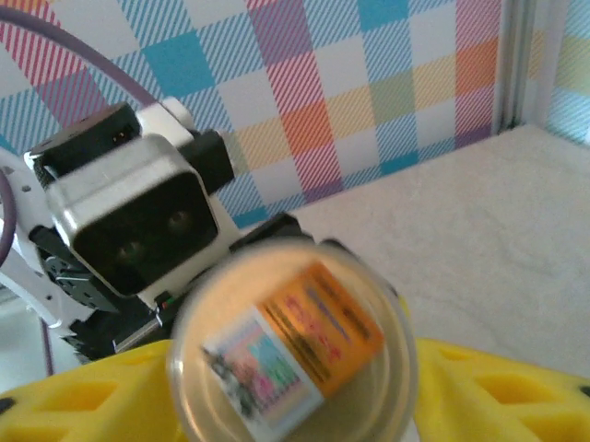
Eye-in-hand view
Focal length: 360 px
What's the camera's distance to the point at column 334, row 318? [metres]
0.060 metres
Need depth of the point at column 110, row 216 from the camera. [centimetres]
9.9 centimetres
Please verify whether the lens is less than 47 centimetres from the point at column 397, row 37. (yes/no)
No
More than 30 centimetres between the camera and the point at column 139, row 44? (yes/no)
Yes
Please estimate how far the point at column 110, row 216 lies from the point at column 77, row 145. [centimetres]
9.5 centimetres
